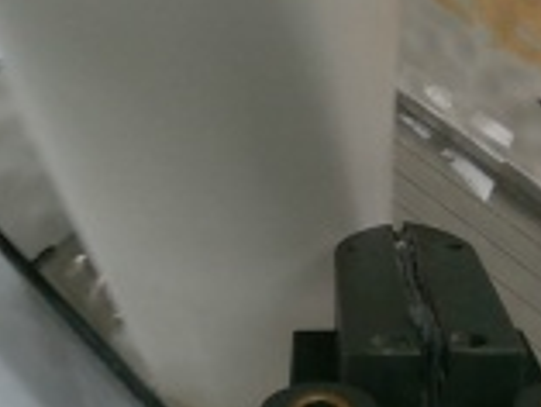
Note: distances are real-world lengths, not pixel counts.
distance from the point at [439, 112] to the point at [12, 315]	6.4 inches
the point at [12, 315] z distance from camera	9.7 inches
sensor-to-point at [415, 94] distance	11.0 inches
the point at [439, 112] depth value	10.8 inches
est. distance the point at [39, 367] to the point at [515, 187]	6.6 inches
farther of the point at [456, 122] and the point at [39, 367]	The point at [456, 122]
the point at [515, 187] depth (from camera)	10.0 inches
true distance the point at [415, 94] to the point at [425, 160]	1.1 inches
